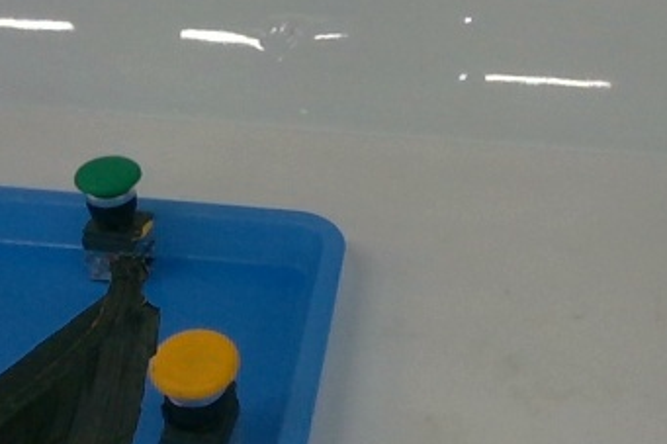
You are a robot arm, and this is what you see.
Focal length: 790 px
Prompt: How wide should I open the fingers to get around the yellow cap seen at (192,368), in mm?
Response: Roughly 35 mm

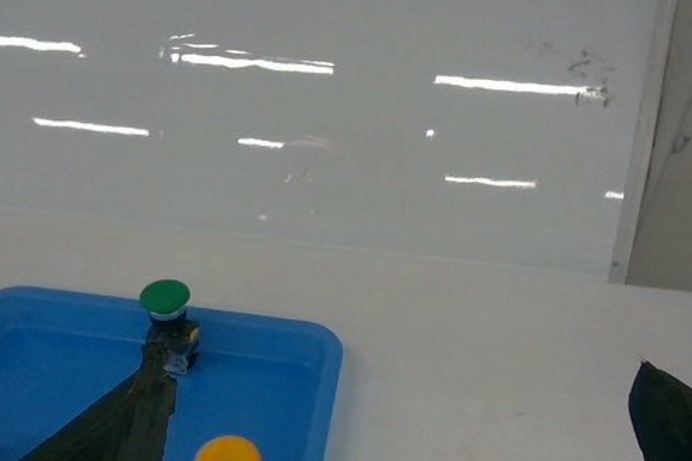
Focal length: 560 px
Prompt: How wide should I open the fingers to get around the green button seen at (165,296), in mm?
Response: Roughly 37 mm

